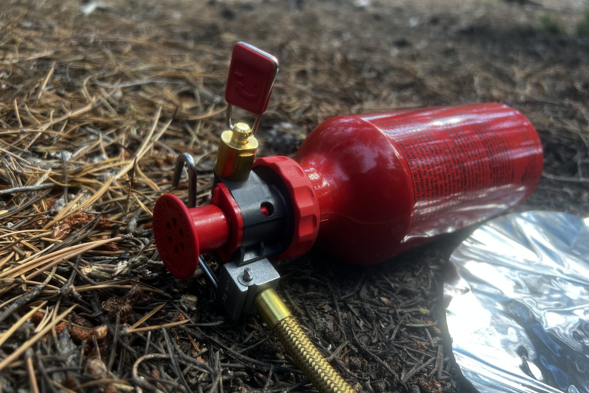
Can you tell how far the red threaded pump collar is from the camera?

Approx. 9.4 inches.

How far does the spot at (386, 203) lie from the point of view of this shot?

Approx. 10.1 inches.

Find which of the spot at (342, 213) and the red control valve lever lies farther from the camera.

The spot at (342, 213).

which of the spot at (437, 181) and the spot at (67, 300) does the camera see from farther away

The spot at (437, 181).

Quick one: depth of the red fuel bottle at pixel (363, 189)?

Approx. 10.2 inches.

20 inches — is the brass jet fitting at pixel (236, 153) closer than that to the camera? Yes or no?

Yes.

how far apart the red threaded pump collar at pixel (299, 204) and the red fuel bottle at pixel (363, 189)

Approx. 1.6 inches.

